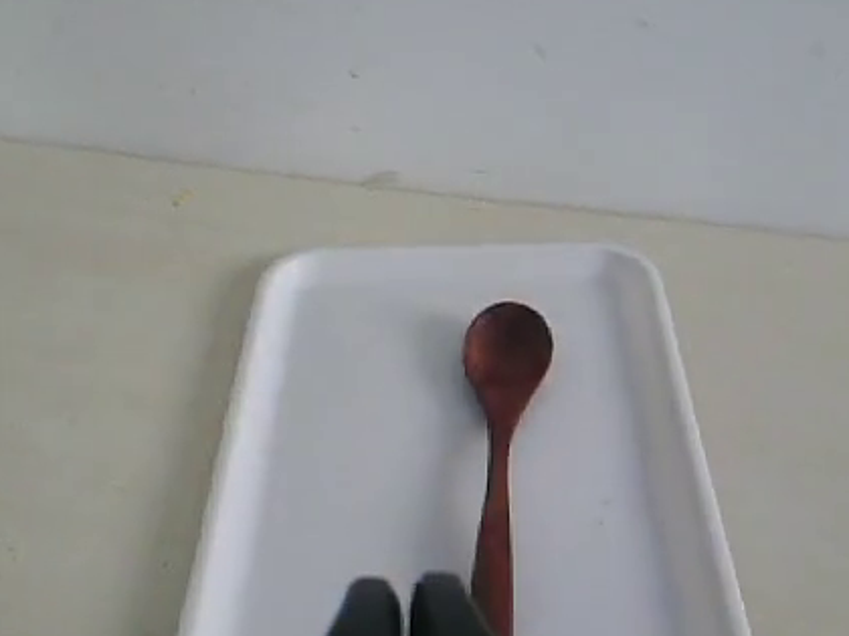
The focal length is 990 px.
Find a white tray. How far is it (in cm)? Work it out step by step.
Location: (336, 503)
Endpoints: (211, 490), (712, 490)
Size in the image = 712 - 211 = 501 px
Real size ≈ 20.1 cm
Distance from the camera = focal length * real size / size in the image = 990 * 20.1 / 501 = 39.7 cm
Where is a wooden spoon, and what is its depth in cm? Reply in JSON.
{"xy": [496, 487], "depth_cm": 40.3}
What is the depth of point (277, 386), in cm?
45.8
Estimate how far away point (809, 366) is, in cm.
46.0
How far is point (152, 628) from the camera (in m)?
0.37
